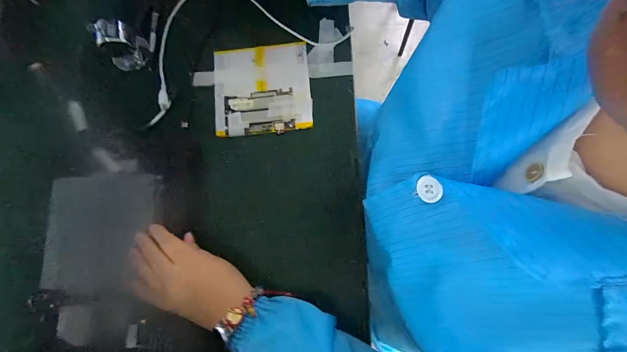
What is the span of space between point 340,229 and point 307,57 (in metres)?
0.235

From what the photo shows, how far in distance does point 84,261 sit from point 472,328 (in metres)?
0.408

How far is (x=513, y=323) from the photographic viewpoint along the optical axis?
15.8 centimetres

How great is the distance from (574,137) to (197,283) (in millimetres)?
306

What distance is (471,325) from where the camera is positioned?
0.179 m

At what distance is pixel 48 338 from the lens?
1.001 ft

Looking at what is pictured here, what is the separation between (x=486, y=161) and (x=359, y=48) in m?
1.167

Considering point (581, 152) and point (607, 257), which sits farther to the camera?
point (581, 152)

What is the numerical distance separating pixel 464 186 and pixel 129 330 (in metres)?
0.363

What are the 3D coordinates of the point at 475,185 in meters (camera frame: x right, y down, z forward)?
(0.100, 0.006, 0.173)

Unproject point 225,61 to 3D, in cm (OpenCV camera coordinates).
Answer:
(-12.1, -15.7, 38.5)

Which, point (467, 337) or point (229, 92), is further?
point (229, 92)

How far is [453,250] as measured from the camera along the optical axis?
0.620 ft

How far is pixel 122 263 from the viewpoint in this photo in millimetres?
343

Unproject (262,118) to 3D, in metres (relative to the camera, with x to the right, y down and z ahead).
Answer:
(-0.067, -0.075, 0.365)

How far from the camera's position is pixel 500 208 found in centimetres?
16.2

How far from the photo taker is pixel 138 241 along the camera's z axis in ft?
1.044

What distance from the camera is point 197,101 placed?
38.4cm

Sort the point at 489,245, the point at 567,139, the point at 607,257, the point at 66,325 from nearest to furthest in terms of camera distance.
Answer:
the point at 607,257, the point at 567,139, the point at 489,245, the point at 66,325

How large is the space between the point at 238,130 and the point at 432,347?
30.9 centimetres

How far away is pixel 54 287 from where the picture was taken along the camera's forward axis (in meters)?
0.325

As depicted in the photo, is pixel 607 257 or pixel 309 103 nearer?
pixel 607 257

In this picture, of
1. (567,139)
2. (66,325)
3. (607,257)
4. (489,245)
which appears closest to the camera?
(607,257)
